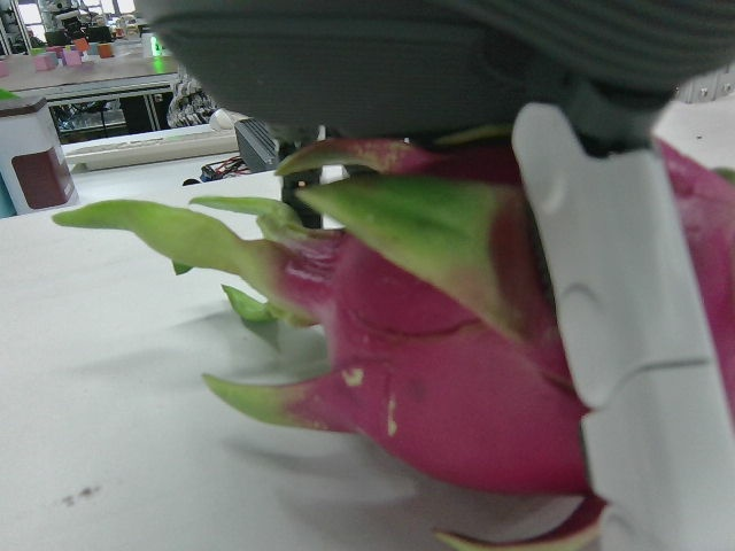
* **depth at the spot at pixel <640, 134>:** 7.0 cm.
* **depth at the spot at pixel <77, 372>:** 22.9 cm.
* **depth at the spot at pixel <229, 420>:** 19.6 cm.
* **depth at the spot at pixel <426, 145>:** 9.7 cm.
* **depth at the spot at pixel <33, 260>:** 33.9 cm.
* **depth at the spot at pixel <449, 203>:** 9.1 cm.
